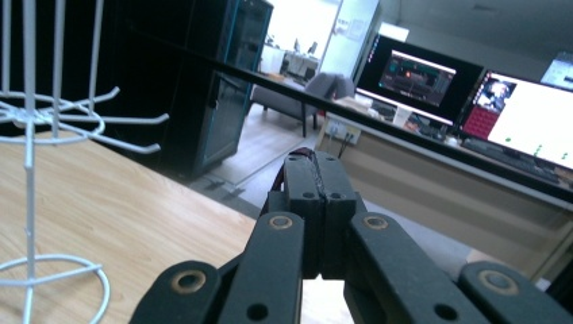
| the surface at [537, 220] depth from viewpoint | 1.3 m |
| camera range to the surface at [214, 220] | 0.5 m |
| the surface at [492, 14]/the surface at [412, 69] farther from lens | The surface at [492, 14] |
